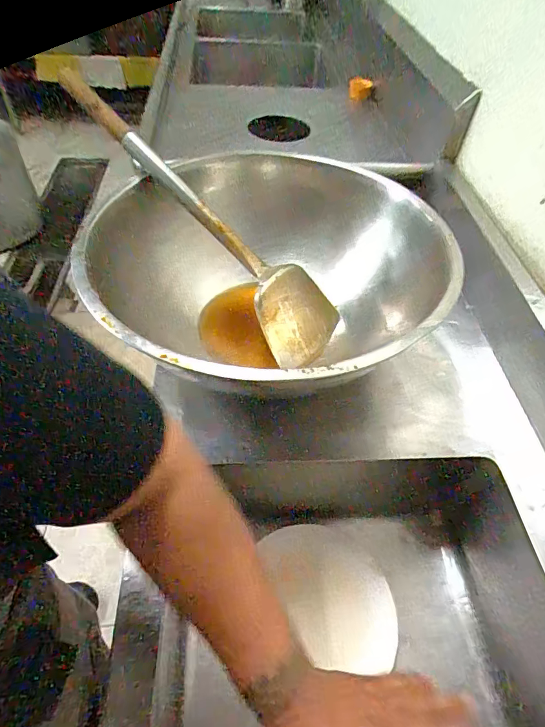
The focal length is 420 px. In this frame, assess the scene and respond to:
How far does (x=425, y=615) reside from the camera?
25.90 inches

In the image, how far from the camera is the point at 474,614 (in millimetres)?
661

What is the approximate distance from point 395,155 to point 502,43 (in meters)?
0.266

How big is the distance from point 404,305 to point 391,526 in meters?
0.376

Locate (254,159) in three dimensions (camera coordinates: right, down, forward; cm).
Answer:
(-3.3, -37.0, 75.9)

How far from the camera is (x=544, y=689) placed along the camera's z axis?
1.901 ft

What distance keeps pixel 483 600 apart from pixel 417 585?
0.102m

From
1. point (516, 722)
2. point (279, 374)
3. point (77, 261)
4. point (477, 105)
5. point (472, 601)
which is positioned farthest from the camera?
point (477, 105)

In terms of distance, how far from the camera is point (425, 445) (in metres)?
0.613

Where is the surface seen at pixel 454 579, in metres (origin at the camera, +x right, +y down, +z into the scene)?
(0.300, 0.355, 0.689)

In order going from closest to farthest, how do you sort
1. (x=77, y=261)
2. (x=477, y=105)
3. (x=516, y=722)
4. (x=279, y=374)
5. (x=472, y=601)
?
(x=279, y=374), (x=77, y=261), (x=516, y=722), (x=472, y=601), (x=477, y=105)

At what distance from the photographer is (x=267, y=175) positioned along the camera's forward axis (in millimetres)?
819

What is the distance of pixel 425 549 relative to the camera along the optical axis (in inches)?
27.93

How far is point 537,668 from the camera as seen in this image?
59.7cm

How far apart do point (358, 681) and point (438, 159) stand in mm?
972

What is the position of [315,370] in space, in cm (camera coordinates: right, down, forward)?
(4.4, 0.8, 43.0)

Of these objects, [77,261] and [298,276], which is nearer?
[77,261]

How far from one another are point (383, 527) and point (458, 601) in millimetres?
154

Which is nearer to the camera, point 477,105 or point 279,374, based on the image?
point 279,374

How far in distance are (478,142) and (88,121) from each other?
30.10 inches

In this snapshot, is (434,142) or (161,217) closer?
(161,217)

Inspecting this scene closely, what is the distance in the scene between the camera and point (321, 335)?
711 millimetres

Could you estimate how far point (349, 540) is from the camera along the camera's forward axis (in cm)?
70.3
